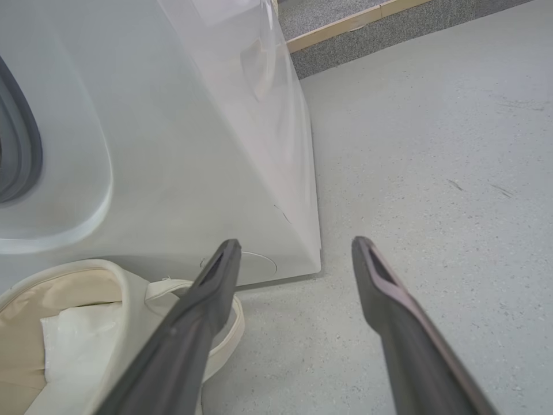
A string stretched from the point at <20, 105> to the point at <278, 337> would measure 40.8cm.
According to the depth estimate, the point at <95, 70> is 19.4cm from the camera.
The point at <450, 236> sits 42.6cm from the camera.
